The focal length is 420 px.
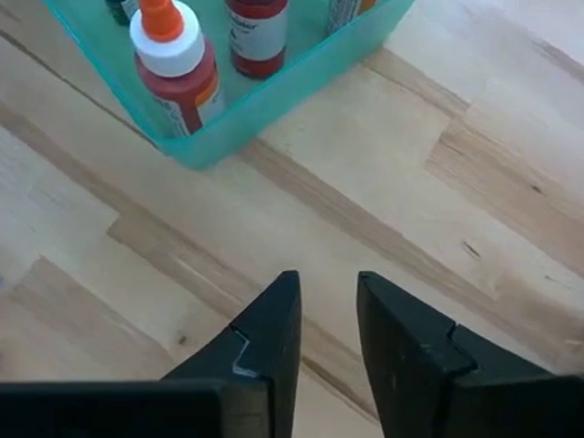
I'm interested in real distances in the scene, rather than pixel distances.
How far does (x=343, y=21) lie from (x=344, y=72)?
0.103 ft

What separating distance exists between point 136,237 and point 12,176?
0.082 meters

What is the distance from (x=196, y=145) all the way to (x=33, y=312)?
13.2 cm

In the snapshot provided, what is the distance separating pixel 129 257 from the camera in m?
0.242

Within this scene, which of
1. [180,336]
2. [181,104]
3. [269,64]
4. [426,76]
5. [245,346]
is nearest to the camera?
[245,346]

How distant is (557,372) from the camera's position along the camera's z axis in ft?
0.792

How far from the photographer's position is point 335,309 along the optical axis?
24.2 centimetres

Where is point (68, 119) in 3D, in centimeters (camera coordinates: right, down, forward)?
(-13.5, -6.0, 25.7)

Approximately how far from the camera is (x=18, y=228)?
24.2 cm

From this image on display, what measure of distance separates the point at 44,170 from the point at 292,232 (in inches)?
5.90

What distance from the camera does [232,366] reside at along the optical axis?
0.203 feet

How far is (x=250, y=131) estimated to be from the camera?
0.246 meters

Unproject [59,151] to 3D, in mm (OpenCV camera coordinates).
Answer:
(-138, -40, 253)

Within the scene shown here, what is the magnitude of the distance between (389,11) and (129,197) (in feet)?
0.590

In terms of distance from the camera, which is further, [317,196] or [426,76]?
[426,76]

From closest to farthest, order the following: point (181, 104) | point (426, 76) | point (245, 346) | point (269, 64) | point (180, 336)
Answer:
point (245, 346) → point (181, 104) → point (180, 336) → point (269, 64) → point (426, 76)

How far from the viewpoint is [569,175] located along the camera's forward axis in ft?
0.879

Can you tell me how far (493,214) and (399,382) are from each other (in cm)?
20.9

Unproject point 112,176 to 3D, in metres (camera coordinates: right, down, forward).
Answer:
(-0.105, -0.025, 0.251)

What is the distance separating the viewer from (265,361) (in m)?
0.064

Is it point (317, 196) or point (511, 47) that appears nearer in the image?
point (317, 196)

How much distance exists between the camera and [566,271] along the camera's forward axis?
0.835 ft

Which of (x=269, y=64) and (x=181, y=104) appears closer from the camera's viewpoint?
(x=181, y=104)
